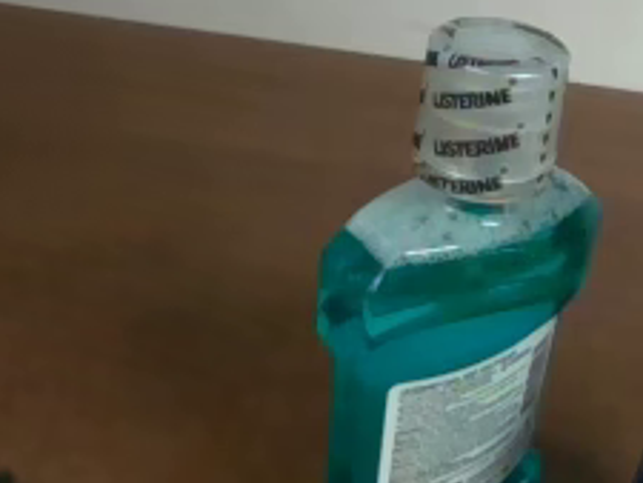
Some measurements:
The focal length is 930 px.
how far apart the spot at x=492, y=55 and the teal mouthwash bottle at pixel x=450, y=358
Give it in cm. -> 7 centimeters
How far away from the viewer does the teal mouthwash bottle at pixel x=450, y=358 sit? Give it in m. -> 0.22 meters
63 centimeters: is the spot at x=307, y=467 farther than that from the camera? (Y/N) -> N
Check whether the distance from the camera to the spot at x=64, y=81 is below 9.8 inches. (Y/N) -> N
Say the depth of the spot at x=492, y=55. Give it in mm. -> 190 millimeters
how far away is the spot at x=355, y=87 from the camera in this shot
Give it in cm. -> 58 centimeters
